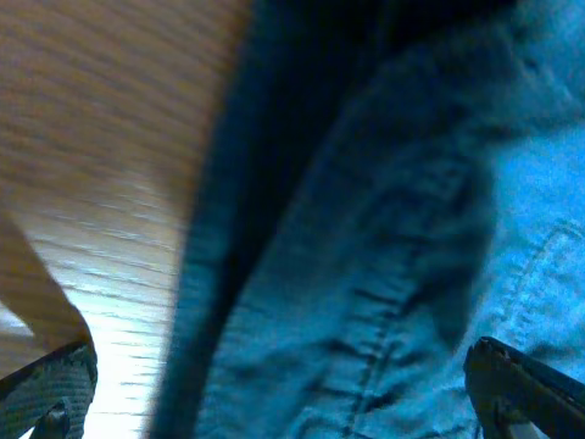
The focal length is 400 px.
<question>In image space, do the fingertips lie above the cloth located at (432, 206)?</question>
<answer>No.</answer>
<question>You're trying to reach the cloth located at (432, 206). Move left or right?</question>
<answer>Right.</answer>
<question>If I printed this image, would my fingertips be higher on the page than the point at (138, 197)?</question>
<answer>No.</answer>
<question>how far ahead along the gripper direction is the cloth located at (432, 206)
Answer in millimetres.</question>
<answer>Approx. 57 mm.</answer>
